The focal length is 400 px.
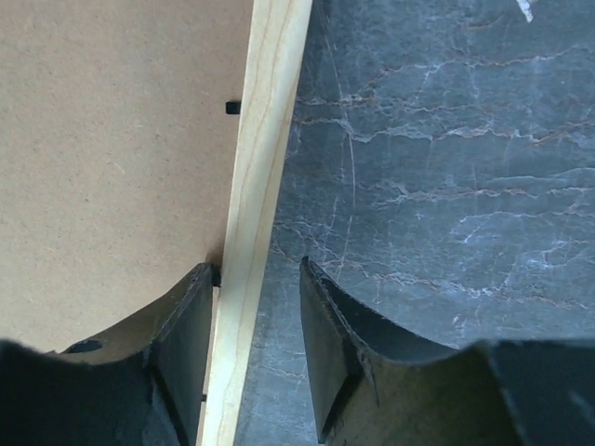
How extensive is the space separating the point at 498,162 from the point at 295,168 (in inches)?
2.64

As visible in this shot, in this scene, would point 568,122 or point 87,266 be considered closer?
point 568,122

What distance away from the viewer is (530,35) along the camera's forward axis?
0.400ft

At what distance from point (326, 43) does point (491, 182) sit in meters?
0.072

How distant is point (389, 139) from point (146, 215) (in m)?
0.091

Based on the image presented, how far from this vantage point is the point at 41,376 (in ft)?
0.118

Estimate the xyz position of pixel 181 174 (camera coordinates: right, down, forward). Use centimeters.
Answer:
(-4.1, -1.7, 14.1)

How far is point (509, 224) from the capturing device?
0.149 meters

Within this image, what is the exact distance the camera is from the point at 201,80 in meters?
0.126

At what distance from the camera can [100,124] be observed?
5.14 inches

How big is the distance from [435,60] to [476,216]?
56mm

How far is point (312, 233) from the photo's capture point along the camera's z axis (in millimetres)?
152

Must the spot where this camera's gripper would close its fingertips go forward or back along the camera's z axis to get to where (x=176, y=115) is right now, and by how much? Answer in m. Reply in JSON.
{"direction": "back", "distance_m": 0.018}

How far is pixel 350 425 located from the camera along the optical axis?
0.225 ft

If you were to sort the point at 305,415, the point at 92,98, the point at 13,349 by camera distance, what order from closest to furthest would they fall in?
1. the point at 13,349
2. the point at 92,98
3. the point at 305,415

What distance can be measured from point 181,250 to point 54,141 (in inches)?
2.35

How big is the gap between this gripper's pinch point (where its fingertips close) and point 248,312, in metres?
0.024

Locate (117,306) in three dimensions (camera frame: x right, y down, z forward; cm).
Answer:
(-7.8, 3.6, 16.8)

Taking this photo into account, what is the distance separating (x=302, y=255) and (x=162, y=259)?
5.6 centimetres

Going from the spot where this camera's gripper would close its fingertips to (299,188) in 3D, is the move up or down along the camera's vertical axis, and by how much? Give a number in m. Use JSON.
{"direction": "up", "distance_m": 0.030}

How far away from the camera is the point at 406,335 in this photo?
8.2cm

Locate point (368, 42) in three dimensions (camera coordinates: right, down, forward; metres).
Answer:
(0.021, -0.054, 0.122)

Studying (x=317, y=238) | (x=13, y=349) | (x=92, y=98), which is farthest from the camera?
(x=317, y=238)

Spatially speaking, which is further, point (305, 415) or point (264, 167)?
point (305, 415)

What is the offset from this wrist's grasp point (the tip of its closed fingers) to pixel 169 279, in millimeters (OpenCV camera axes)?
(-37, 6, 13)

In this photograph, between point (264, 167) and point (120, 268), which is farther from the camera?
point (120, 268)

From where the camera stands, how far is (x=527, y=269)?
158 mm
